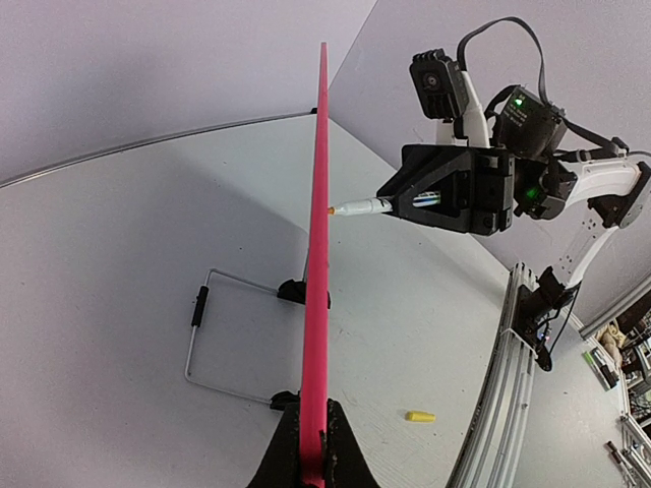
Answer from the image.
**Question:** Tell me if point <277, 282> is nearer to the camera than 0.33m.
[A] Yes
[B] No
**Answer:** B

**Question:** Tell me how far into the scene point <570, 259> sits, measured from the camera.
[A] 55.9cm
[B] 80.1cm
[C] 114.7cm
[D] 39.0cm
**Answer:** A

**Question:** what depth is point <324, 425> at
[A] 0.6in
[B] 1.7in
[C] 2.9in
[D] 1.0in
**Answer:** C

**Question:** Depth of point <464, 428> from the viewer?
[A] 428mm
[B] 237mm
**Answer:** A

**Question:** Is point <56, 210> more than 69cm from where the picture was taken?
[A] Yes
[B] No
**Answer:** B

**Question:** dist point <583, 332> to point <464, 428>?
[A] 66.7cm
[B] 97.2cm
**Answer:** A

